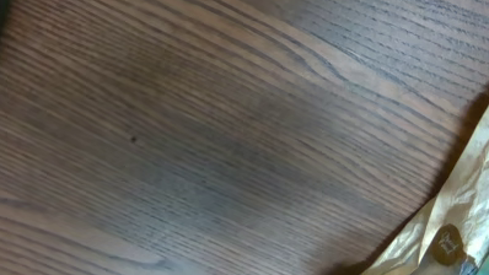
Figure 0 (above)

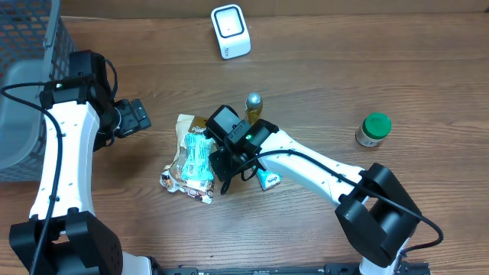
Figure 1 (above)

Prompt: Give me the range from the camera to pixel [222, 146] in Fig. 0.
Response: 9.3 inches

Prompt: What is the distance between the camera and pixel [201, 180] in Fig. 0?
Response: 9.5 inches

